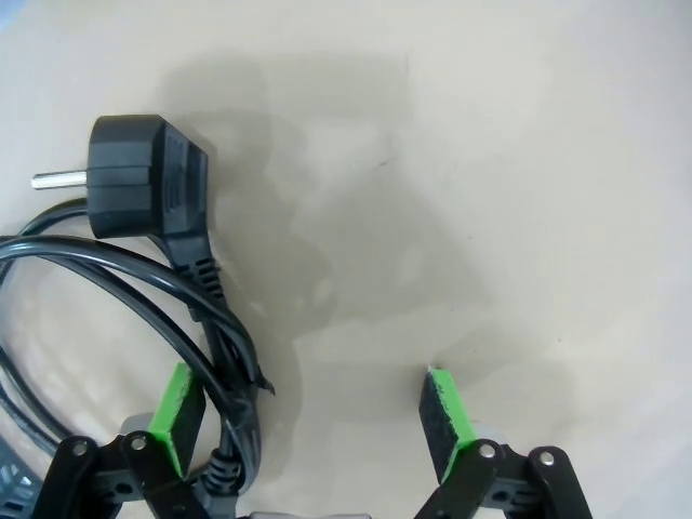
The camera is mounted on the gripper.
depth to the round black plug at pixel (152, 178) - 10 cm
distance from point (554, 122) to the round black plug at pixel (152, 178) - 13 cm
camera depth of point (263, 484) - 17 cm
